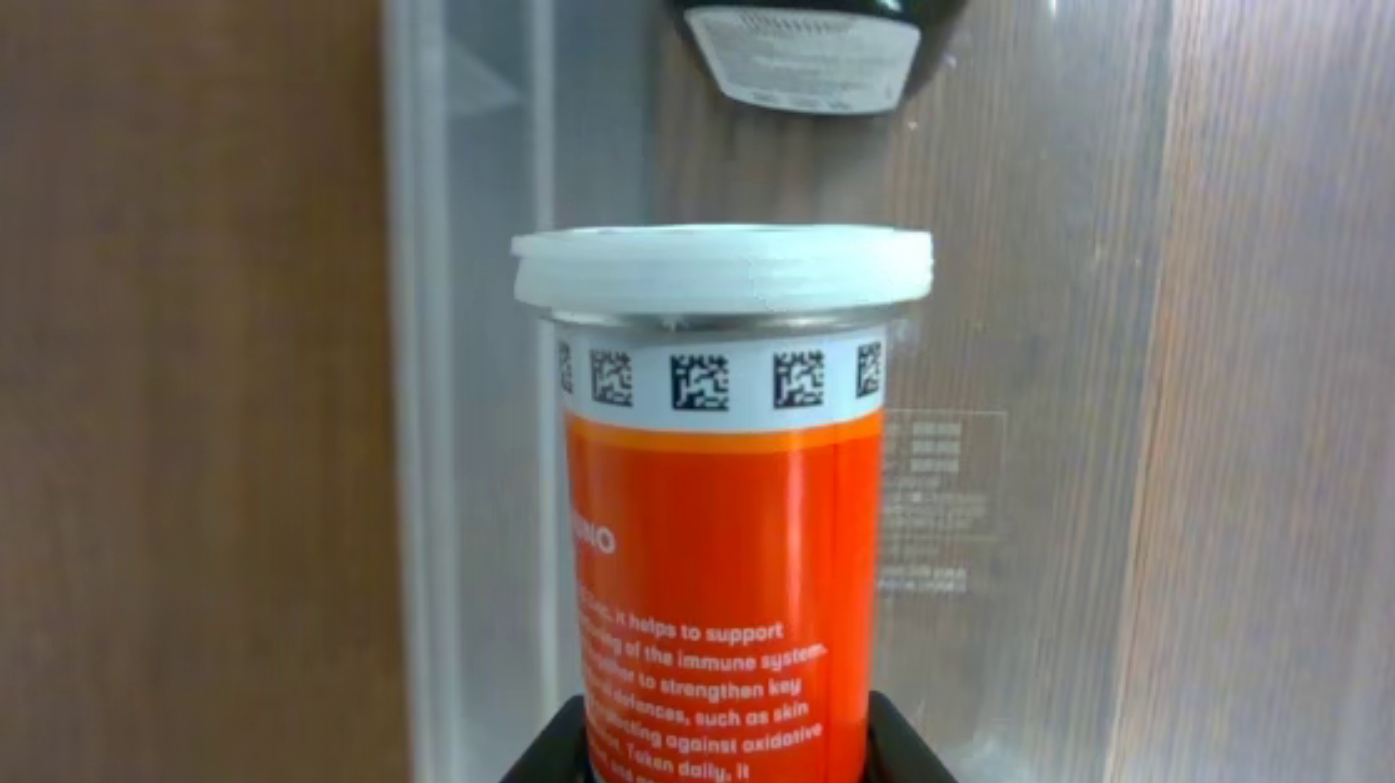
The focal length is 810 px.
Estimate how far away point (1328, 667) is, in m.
0.187
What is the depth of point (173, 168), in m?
0.195
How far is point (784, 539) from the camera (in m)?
0.068
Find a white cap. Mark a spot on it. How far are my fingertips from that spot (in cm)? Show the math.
Where the fingertips would meet: pixel (730, 737), depth ≈ 9.5 cm
White cap: pixel (692, 270), depth ≈ 6.2 cm
Forward = object depth - fingertip depth = 6.2 - 9.5 = -3.3 cm
Right of the fingertips ≈ -0.3 cm
Down from the fingertips ≈ -4.7 cm
Straight-line distance = sqrt(forward^2 + right^2 + down^2) = sqrt((-3.3)^2 + (-0.3)^2 + (-4.7)^2) = 5.8 cm
